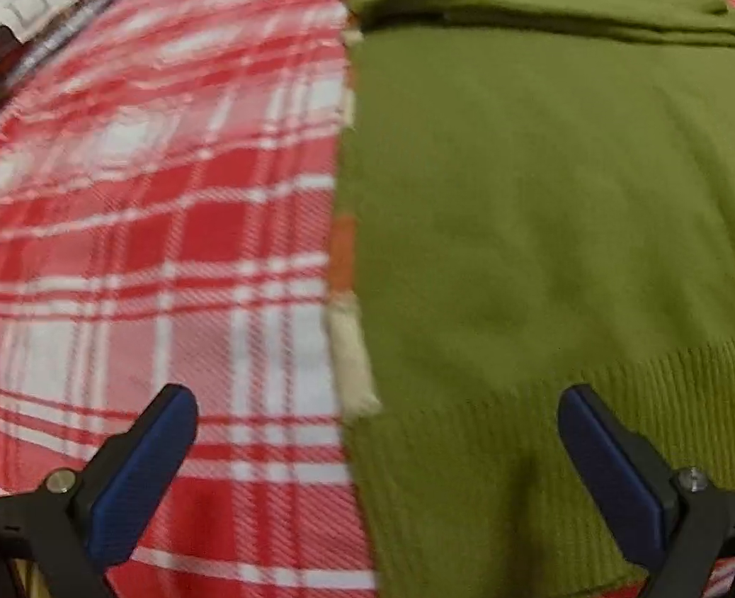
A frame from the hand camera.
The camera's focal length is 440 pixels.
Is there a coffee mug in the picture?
No, there is no coffee mug in view.
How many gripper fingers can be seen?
Two gripper fingers can be seen.
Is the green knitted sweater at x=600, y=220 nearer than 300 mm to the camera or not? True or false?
True
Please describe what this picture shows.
A green knitted garment with a ribbed edge lies on a red and white plaid cloth, with the dark blue-padded fingers of a gripper on either side.
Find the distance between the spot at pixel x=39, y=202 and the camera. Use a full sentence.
The camera's distance to the spot at pixel x=39, y=202 comes out to 233 mm.
